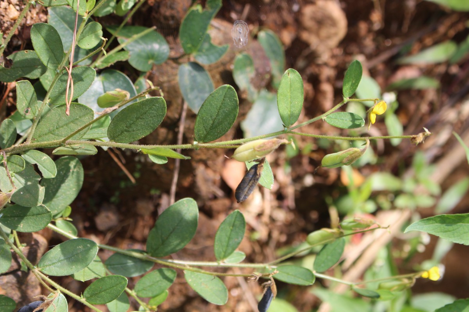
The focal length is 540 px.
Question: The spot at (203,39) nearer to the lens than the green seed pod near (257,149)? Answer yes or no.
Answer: no

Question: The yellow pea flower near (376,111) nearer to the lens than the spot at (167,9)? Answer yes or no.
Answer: yes

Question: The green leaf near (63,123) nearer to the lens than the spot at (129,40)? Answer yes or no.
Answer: yes

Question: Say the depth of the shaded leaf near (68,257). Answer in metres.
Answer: 0.208 m

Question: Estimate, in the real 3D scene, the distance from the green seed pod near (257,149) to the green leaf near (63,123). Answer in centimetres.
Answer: 7.4 cm

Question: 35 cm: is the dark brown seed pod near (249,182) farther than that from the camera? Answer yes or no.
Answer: no

